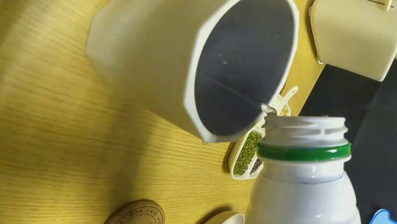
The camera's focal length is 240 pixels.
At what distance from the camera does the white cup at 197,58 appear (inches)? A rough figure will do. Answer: 3 in.
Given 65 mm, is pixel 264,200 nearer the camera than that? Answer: No.
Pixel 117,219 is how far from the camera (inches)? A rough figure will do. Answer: 8 in.
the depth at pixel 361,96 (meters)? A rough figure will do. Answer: 0.63 m.
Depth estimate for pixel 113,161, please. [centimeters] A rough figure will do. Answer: 19 cm.
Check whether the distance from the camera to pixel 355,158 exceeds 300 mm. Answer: Yes.
